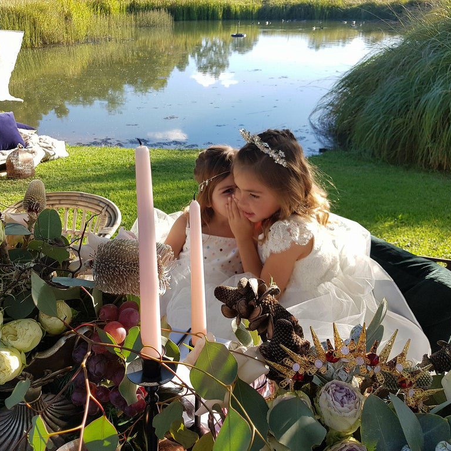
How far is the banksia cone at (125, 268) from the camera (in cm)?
63.8
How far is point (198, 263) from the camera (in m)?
0.64
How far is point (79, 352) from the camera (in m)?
0.71
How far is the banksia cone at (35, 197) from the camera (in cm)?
84.3
